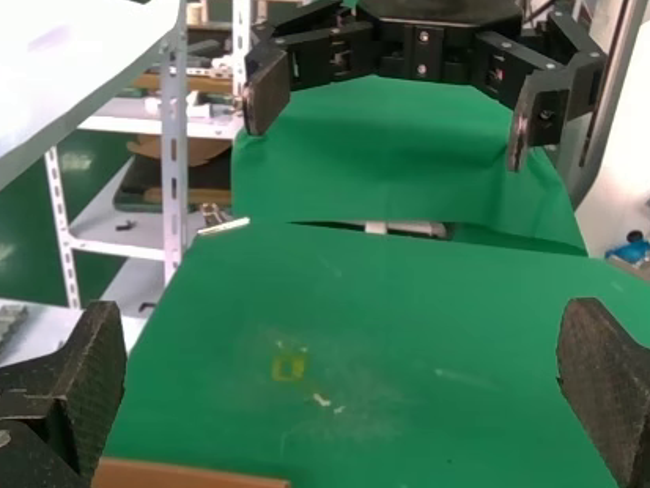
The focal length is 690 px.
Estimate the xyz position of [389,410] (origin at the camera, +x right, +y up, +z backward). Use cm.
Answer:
(6.1, -16.0, -65.5)

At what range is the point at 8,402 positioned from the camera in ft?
0.374

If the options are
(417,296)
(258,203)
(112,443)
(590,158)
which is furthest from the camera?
(590,158)

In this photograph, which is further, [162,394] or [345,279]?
[345,279]

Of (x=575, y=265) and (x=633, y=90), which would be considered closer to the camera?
(x=575, y=265)

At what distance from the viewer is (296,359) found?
70.5 cm

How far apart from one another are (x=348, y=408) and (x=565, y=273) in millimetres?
413

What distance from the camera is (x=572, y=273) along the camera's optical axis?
3.015 ft

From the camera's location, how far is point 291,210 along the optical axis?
4.819ft

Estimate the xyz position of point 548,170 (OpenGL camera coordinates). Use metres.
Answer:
(0.468, 0.153, -1.475)

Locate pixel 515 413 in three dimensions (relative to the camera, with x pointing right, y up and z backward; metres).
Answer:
(0.184, -0.165, -0.669)

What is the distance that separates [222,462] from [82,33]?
1.438ft

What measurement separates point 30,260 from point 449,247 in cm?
163.0

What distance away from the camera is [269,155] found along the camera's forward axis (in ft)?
4.716

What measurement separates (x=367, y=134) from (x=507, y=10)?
1.134m

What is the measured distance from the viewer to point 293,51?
310 millimetres

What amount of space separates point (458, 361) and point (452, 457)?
140 mm

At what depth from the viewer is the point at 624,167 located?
1.853 meters

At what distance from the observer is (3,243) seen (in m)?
2.203

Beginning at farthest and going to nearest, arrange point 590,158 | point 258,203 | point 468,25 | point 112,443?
point 590,158
point 258,203
point 112,443
point 468,25

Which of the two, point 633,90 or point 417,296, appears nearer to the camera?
point 417,296

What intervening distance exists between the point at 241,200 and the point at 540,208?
0.619 m

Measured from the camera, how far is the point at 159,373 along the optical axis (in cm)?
66.3
